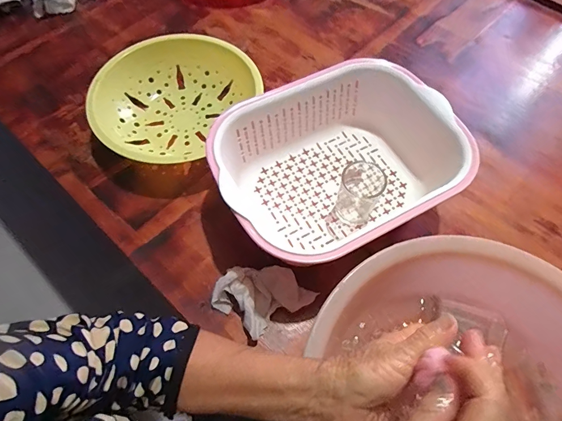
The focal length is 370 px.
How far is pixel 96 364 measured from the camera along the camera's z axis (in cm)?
27.8

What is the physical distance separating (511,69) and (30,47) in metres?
0.89

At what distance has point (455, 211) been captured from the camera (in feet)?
1.75

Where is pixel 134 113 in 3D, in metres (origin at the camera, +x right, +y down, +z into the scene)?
(-0.239, -0.158, 0.602)

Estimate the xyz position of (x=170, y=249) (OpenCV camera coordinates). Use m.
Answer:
(-0.151, 0.053, 0.505)

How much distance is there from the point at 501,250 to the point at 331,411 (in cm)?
25.5

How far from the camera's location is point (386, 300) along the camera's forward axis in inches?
17.67

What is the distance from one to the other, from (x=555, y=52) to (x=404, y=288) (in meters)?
0.58

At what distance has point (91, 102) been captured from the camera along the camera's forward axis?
54.7cm

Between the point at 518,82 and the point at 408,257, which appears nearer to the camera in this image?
the point at 408,257

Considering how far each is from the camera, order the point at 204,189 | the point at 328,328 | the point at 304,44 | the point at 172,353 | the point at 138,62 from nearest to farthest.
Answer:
the point at 172,353, the point at 328,328, the point at 204,189, the point at 138,62, the point at 304,44

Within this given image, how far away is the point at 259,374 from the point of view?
0.29 meters

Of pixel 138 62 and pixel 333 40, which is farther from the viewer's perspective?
pixel 333 40

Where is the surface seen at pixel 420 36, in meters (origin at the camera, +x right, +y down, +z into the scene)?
(0.268, -0.335, 0.712)

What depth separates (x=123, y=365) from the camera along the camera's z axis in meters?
0.29

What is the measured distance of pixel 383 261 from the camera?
1.283ft

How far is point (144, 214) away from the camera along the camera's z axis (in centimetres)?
52.7

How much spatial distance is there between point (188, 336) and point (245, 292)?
0.14 metres

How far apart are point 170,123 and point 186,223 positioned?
0.618 ft

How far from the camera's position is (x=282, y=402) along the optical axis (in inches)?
11.19

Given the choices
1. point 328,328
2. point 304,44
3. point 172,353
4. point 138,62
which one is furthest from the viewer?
point 304,44

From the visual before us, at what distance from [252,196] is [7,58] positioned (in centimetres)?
56.4
